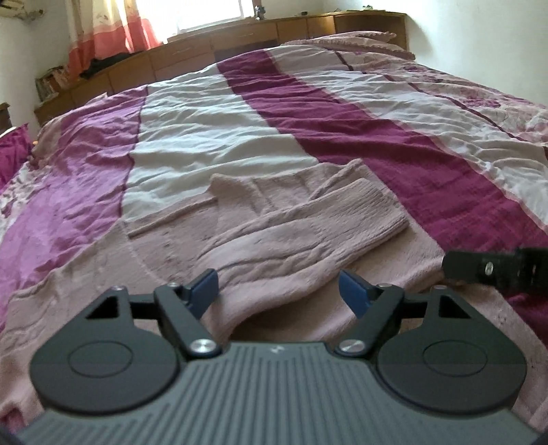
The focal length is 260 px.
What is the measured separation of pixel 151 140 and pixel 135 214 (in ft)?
0.917

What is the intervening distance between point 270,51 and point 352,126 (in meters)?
0.606

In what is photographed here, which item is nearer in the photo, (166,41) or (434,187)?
(434,187)

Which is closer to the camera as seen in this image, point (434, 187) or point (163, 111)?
point (434, 187)

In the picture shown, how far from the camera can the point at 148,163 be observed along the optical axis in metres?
0.438

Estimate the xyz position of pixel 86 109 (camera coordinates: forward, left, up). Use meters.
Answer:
(0.768, 0.786, 0.414)

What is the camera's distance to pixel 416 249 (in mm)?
191

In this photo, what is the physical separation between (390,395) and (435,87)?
2.336 feet

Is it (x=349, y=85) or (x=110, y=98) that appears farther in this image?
(x=110, y=98)

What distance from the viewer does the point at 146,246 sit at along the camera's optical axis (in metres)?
0.263

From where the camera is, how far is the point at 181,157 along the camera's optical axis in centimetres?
40.9

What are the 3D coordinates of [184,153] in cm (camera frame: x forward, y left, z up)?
(41.1, 16.0, 9.7)

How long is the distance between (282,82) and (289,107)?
9.10 inches

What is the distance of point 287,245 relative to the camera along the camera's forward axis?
0.214 meters

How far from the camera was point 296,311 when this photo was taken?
17.3 cm

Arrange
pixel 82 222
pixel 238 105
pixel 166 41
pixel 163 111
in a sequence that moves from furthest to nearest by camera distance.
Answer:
pixel 166 41, pixel 163 111, pixel 238 105, pixel 82 222

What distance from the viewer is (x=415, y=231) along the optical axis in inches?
8.09

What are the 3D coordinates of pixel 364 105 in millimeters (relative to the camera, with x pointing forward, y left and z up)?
(471, -177, 214)

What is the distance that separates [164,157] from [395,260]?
406 millimetres

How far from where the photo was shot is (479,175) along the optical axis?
0.257m

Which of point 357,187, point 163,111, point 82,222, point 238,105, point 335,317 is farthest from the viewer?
point 163,111

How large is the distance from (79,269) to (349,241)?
32.1cm

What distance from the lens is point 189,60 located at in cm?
181.0
